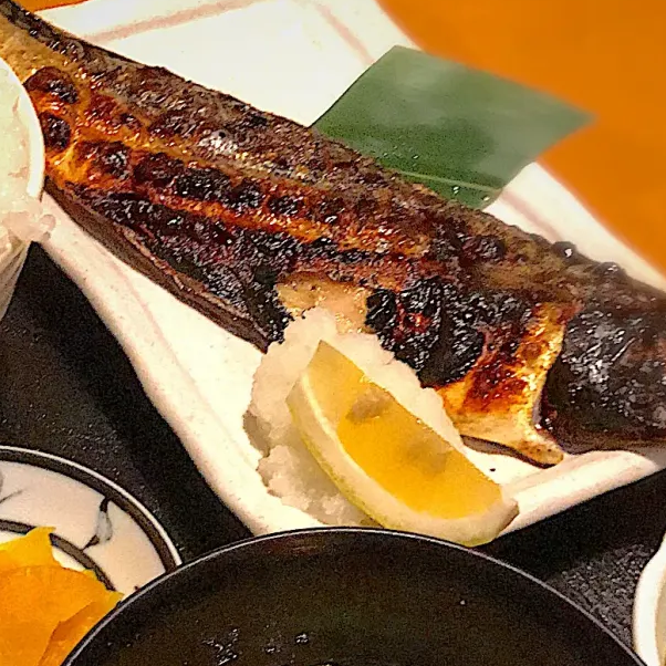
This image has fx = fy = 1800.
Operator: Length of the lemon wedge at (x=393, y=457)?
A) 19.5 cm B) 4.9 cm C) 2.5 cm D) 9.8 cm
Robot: B
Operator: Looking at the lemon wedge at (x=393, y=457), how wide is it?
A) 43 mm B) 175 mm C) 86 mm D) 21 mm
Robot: D
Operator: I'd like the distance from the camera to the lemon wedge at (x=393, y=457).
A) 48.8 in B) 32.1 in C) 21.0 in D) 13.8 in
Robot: D
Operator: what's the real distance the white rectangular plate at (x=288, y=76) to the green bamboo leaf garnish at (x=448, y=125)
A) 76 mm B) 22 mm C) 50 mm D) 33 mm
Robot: C
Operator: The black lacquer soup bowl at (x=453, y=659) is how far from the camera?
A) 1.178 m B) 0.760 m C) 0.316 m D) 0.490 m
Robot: C
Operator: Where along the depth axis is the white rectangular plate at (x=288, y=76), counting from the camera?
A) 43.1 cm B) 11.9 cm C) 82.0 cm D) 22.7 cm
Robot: A
